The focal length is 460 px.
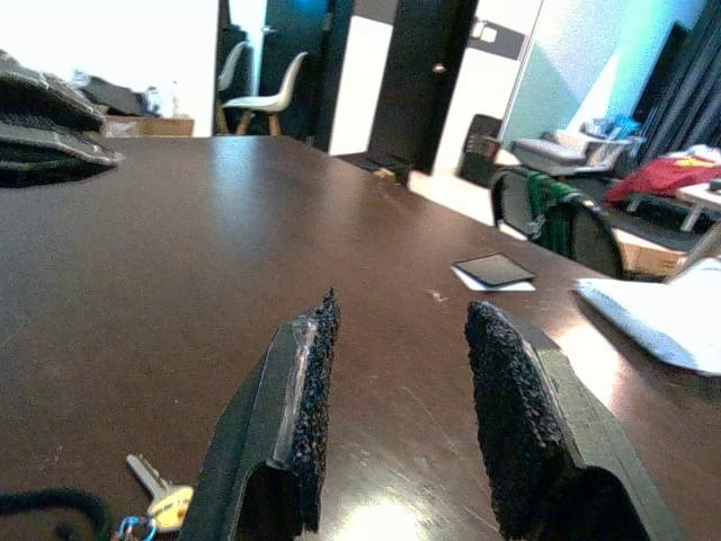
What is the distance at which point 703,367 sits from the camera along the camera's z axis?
0.38 meters

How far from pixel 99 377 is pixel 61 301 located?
9.5cm

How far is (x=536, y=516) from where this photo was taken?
0.243 ft

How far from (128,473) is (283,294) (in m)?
0.21

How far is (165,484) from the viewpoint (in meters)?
0.21

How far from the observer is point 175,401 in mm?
260

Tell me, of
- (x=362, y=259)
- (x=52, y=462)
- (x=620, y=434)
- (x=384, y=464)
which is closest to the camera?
(x=620, y=434)

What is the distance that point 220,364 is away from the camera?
299 mm

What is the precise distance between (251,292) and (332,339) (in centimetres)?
30.7

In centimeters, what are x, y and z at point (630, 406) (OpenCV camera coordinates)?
(20.4, 10.8, 34.5)

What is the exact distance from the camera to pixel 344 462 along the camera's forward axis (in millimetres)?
242

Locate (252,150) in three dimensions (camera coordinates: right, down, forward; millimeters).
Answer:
(-203, -213, 856)

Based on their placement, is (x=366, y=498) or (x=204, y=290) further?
(x=204, y=290)

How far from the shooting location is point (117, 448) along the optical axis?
0.22 meters

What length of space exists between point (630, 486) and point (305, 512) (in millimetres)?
49

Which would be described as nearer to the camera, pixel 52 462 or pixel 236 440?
pixel 236 440

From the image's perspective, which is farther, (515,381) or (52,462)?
(52,462)

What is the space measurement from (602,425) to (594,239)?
892 mm

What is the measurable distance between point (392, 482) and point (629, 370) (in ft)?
0.87

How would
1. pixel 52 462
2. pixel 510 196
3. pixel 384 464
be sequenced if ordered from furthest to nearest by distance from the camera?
pixel 510 196 > pixel 384 464 > pixel 52 462

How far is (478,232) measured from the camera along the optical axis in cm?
66.8

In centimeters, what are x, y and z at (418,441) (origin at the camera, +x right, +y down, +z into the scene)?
(3.3, 10.4, 26.8)

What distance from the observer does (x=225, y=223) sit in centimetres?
51.6
